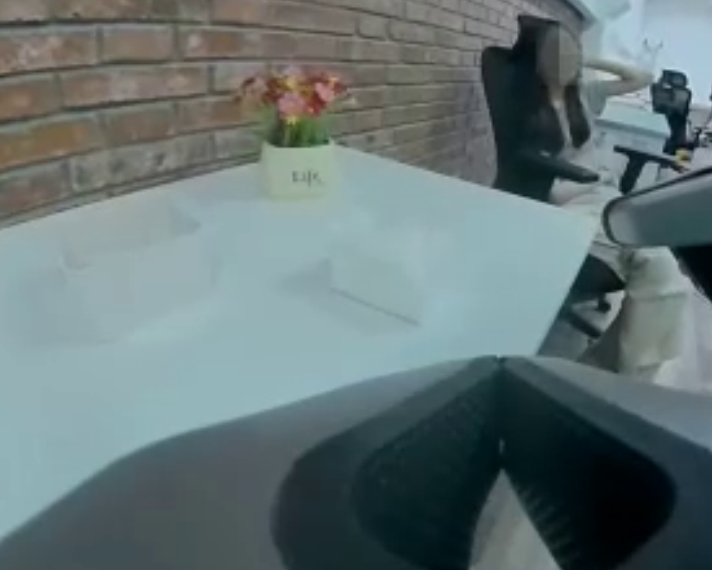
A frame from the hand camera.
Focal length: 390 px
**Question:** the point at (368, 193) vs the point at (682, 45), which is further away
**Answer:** point at (682, 45)

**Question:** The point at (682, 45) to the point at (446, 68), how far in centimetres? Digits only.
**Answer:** 385.3

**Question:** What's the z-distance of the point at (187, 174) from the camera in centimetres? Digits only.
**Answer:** 67.9

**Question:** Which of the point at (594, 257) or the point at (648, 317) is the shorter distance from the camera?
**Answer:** point at (648, 317)

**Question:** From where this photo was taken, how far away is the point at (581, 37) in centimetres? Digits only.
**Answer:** 235.1

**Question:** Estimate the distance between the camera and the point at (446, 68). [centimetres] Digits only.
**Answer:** 113.3

